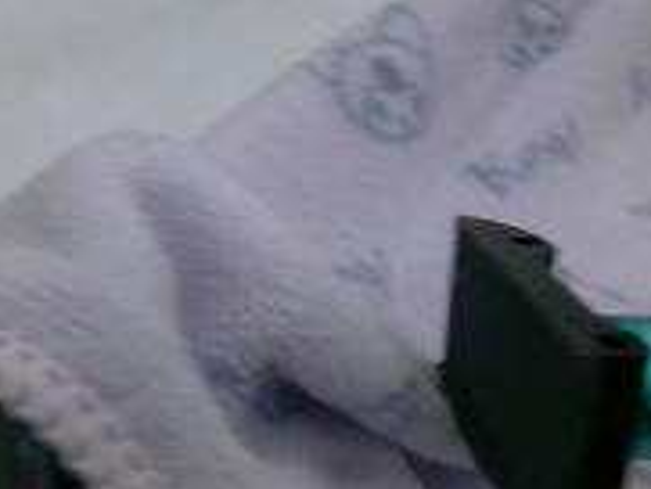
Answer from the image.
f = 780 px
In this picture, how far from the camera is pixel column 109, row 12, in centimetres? Roughly 29.2 cm from the viewpoint.
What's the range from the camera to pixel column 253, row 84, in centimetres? 28.5 cm or so.
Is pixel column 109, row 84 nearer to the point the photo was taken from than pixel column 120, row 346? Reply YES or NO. NO
